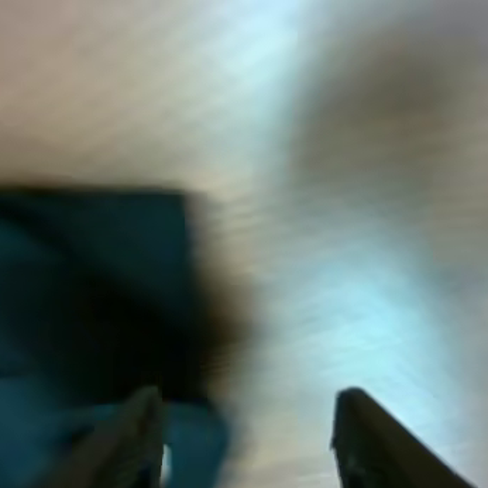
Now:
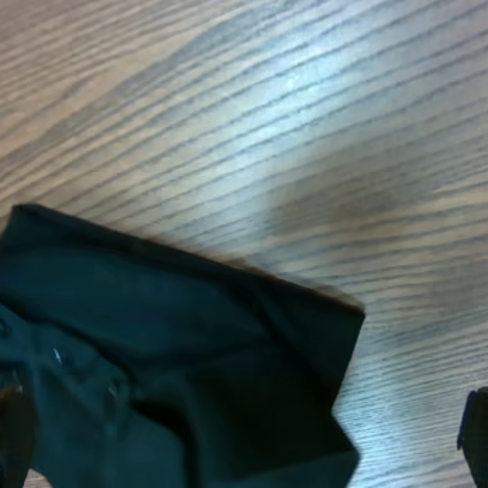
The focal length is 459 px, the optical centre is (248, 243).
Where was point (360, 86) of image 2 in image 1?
out of view
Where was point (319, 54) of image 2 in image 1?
out of view
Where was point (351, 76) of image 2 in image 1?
out of view
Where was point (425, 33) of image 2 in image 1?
out of view
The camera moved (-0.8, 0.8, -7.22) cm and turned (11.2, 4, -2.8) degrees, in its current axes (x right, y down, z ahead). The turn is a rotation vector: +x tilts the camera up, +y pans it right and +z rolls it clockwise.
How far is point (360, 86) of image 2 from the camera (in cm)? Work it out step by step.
Same point in image 1: out of view, so can't triangulate
Depth by eye ≈ 23.9 cm
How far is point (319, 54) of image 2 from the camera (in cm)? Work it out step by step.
Same point in image 1: out of view, so can't triangulate
Depth by eye ≈ 23.9 cm
